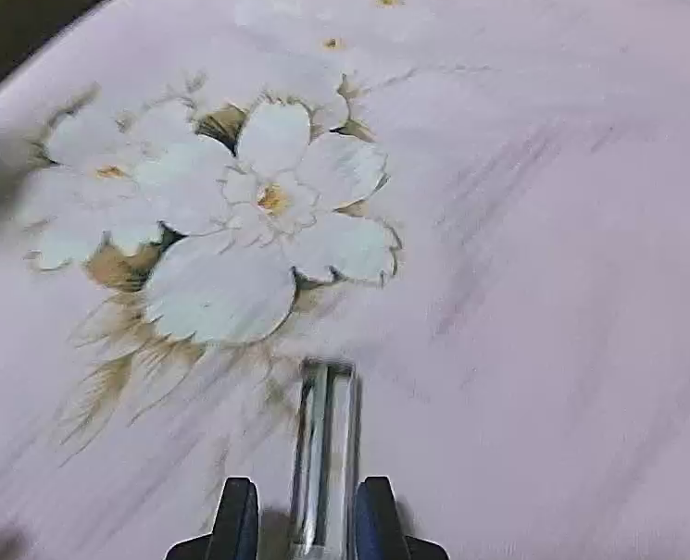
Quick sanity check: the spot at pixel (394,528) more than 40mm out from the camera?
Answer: yes
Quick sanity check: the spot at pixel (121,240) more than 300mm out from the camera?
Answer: no
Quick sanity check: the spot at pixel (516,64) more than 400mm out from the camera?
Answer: no
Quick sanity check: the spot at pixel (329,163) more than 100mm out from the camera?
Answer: yes
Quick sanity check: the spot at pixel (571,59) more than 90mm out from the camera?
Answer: yes
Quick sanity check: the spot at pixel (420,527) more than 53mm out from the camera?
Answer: yes
